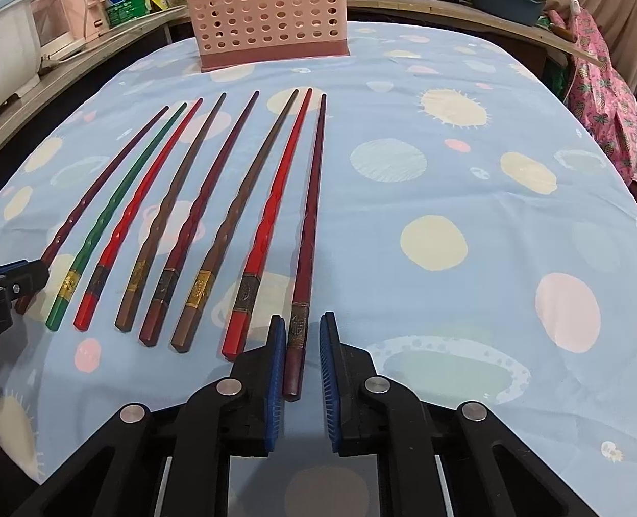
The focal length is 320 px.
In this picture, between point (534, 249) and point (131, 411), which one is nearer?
point (131, 411)

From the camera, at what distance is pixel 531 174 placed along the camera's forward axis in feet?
0.595

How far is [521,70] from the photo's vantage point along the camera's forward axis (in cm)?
32.2

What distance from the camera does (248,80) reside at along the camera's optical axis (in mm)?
284

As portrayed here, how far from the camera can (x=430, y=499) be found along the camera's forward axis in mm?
42

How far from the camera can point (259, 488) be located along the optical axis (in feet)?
0.300

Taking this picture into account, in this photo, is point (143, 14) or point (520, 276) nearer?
point (520, 276)

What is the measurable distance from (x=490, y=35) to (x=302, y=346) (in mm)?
840

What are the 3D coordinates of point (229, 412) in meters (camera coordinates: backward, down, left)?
(-0.068, 0.037, 0.021)

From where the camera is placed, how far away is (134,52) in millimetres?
452

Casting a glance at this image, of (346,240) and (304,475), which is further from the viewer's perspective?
(346,240)

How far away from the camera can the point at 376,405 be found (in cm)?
7.1

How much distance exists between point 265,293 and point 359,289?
4.2 cm

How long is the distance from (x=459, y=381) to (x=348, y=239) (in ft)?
0.280

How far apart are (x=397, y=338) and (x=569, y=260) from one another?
0.116 meters

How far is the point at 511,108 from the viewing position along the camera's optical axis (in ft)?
0.788

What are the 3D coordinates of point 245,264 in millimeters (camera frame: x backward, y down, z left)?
(-152, 3, 36)

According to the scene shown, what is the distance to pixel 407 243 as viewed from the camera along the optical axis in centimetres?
15.3

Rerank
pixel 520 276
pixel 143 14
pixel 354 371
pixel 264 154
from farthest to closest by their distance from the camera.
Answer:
pixel 143 14
pixel 264 154
pixel 520 276
pixel 354 371

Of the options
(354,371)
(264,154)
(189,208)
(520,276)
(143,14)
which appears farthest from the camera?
(143,14)

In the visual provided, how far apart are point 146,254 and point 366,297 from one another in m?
0.119

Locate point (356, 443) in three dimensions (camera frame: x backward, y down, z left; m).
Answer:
(-0.063, 0.042, -0.009)

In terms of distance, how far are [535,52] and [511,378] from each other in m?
0.907
